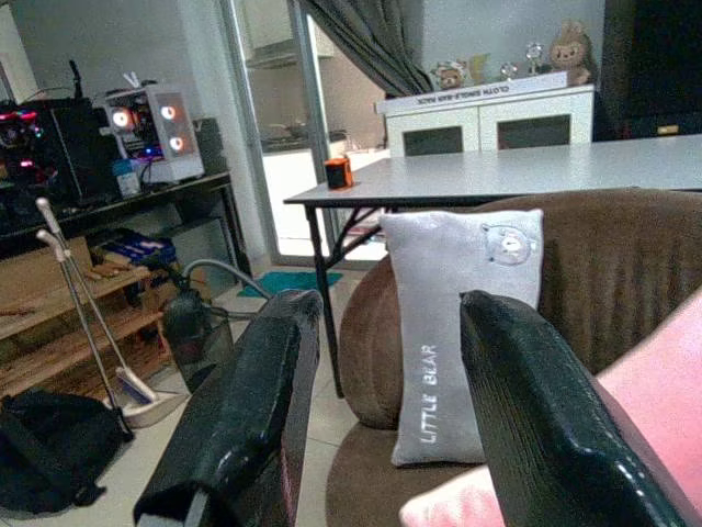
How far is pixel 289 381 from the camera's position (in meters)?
0.065

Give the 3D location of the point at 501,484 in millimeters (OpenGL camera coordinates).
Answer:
(25, -38, -78)

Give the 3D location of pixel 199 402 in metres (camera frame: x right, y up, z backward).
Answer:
(-0.023, -0.020, -0.064)

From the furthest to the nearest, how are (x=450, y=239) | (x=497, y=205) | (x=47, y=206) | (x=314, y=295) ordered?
(x=47, y=206)
(x=497, y=205)
(x=450, y=239)
(x=314, y=295)

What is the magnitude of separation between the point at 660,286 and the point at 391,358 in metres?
0.441

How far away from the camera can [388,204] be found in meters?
1.077

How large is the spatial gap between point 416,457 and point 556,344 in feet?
2.181

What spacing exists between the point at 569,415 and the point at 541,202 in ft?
2.792

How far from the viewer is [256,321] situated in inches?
3.06

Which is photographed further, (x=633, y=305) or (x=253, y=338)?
(x=633, y=305)

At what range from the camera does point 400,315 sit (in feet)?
2.352

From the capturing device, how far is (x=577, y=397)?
6.2 centimetres

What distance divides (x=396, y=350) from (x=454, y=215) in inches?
9.51

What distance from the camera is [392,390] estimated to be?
0.747 meters

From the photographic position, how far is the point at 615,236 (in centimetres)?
74.6

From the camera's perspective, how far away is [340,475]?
723 millimetres

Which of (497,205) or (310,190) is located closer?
(497,205)

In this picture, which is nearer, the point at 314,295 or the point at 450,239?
the point at 314,295

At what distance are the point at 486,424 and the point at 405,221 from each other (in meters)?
0.655

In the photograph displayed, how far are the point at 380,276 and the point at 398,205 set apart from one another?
30.5 cm

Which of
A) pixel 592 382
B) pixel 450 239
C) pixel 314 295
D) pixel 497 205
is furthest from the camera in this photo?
pixel 497 205

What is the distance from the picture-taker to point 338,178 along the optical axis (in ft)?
3.985

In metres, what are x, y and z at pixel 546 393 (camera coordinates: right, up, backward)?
(0.027, -0.018, -0.063)
